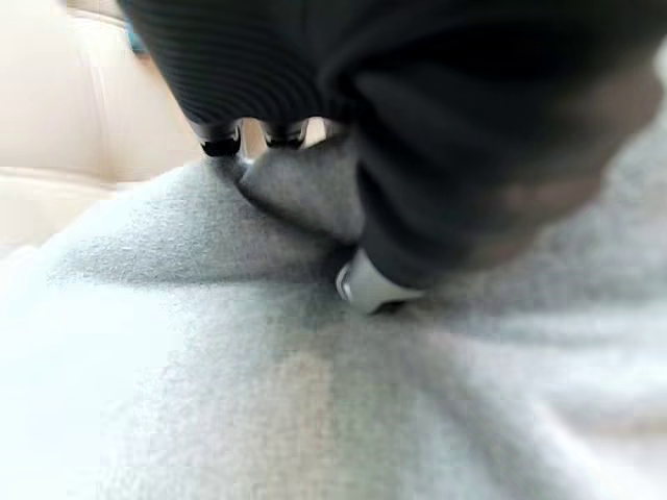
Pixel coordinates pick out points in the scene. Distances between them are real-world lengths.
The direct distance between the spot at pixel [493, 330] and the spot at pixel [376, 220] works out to 0.058 meters.
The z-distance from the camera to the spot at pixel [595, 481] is 0.087 meters.
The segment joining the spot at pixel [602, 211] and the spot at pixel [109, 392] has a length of 0.139 meters.
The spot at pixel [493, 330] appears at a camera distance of 0.102 meters.
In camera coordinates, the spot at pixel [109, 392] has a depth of 0.091 meters.
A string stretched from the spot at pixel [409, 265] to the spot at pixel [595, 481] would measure 0.079 meters.
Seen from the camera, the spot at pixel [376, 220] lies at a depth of 0.073 meters.
